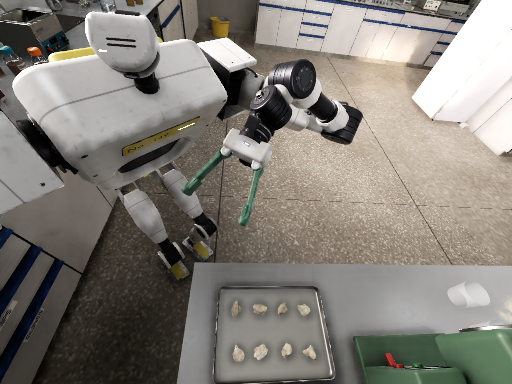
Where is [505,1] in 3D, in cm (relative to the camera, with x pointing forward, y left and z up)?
(231.0, -272.6, 208.2)

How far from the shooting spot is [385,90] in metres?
3.660

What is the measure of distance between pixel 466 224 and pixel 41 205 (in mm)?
3160

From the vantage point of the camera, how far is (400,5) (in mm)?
4093

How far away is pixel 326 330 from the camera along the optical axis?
0.537m

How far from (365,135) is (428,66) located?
3.519 metres

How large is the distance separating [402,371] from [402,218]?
191.0 centimetres

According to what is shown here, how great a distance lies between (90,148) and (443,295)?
1.000 m

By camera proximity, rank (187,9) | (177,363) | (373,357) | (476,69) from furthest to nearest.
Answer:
(187,9) → (476,69) → (177,363) → (373,357)

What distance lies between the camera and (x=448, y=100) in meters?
2.910

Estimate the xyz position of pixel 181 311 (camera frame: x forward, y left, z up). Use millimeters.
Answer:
(1293, 456, -731)

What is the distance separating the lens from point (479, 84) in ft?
9.013

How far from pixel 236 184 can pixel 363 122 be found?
2.114m

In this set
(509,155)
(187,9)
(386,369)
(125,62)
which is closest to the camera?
(125,62)

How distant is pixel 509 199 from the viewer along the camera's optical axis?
7.524 feet

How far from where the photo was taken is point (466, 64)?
2674mm

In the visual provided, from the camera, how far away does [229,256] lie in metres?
1.538

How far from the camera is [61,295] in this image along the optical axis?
1119mm

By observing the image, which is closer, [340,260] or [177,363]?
[177,363]

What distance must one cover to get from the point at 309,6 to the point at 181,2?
214.9 cm

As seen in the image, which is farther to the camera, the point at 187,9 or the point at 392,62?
the point at 392,62

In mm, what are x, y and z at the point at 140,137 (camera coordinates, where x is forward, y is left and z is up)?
(470, 257, 121)

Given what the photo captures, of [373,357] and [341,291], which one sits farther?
[341,291]
